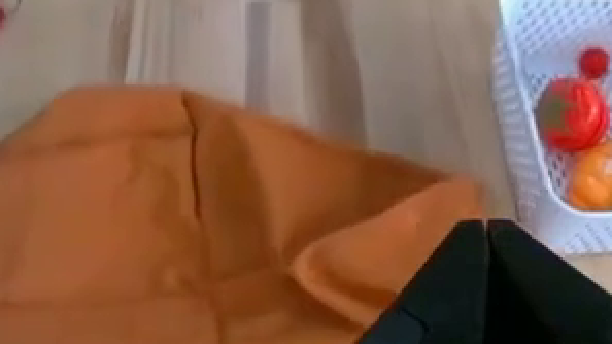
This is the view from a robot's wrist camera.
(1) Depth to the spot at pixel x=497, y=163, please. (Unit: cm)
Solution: About 48.7 centimetres.
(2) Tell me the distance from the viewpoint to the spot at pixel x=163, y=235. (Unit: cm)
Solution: Its depth is about 44.6 centimetres.
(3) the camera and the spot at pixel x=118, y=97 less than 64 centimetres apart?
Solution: Yep.
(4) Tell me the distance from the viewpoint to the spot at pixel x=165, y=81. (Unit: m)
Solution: Its depth is about 0.524 metres.
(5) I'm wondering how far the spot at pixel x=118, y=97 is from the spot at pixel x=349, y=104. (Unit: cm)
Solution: It comes to 16.1 centimetres.
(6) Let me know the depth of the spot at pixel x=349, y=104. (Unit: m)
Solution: The spot at pixel x=349, y=104 sits about 0.513 metres away.
